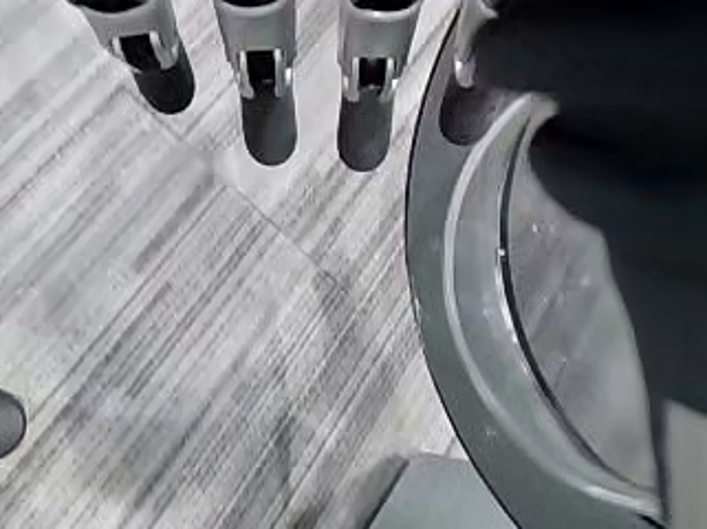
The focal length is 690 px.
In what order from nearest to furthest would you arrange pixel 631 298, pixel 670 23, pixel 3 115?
pixel 670 23
pixel 631 298
pixel 3 115

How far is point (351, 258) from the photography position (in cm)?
72.7

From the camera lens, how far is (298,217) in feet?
2.30

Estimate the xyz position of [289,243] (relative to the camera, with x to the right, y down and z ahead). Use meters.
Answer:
(-0.066, -0.021, 0.692)

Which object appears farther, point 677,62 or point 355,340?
point 355,340

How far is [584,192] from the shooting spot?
0.07 m

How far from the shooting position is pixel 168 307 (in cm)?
62.6

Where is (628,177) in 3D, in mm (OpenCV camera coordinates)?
(26, -8, 65)

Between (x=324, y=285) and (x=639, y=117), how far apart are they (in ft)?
2.14

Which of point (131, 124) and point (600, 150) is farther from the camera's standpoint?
point (131, 124)

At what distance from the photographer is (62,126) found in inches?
23.39

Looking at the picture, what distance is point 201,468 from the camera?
0.63 metres

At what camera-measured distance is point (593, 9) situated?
0.06 meters

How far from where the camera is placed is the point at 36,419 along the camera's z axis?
1.857ft

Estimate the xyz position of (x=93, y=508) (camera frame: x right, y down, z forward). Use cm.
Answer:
(-22.3, 20.9, 58.2)

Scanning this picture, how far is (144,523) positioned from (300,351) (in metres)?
0.21

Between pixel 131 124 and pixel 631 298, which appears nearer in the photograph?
pixel 631 298

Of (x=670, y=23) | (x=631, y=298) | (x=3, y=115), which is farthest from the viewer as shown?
(x=3, y=115)

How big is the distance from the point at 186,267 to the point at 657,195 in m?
0.60

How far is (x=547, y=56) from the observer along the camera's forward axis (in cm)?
6.4

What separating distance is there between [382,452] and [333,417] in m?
0.07

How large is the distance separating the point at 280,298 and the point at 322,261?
62 mm
